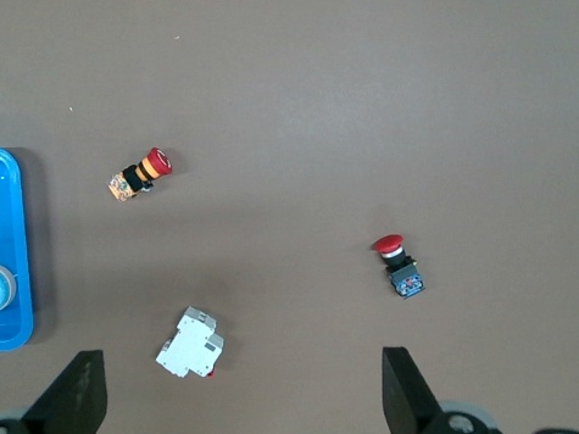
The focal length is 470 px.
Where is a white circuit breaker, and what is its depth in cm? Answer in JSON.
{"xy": [194, 349], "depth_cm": 60.5}
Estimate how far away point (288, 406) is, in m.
0.65
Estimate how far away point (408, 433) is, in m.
0.12
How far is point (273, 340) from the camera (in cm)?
64.2
